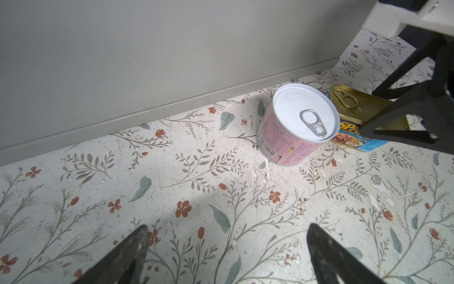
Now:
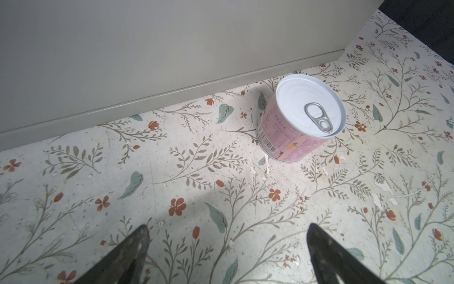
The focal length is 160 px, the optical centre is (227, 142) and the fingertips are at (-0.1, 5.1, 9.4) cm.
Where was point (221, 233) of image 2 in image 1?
[224, 233]
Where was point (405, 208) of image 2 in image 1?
[402, 209]
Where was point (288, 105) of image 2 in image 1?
[285, 112]
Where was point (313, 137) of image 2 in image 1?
[309, 142]
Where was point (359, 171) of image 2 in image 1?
[356, 173]
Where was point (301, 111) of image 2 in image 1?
[297, 118]
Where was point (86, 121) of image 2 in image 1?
[99, 131]
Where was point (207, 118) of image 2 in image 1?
[210, 126]
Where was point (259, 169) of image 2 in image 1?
[260, 172]
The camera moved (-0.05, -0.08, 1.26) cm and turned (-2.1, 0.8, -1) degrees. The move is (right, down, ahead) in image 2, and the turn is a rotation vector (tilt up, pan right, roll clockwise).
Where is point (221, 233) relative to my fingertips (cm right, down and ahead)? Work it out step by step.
Match in image 1: (224, 233)
Lens distortion: small
Without the rotation = (224, 233) rotated by (2.1, -0.8, 1) degrees = (220, 225)
Shift in y = 225 - 233 = -8 px, too small to triangulate
Depth by eye ~ 15.4 cm
Right of the camera ~ -0.6 cm
Down from the camera ~ 8.3 cm
Offset = (right, down, depth) - fingertips = (-0.6, 8.3, 15.4) - (-0.1, 5.1, 9.4) = (-0.5, 3.2, 6.0) cm
Between the fingers? no
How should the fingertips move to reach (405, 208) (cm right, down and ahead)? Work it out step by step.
Match in image 1: (402, 209)
Lens distortion: small
Without the rotation = (402, 209) rotated by (2.1, -0.8, 1) degrees = (394, 204)
Shift in x = 394 - 405 = -11 px
Pixels from centre = 394 - 227 = 167 px
Depth = (focal length * move right - pixels from centre * move ahead) / shift = (160 * (-0.05) - 167 * 1.26) / (-11) = (-8 - 210.42) / (-11) = -218.42 / (-11) = 19.9 cm
Right of the camera ~ 22.3 cm
Down from the camera ~ 7.7 cm
Offset = (right, down, depth) - fingertips = (22.3, 7.7, 19.9) - (-0.1, 5.1, 9.4) = (22.4, 2.6, 10.5) cm
Between the fingers? no
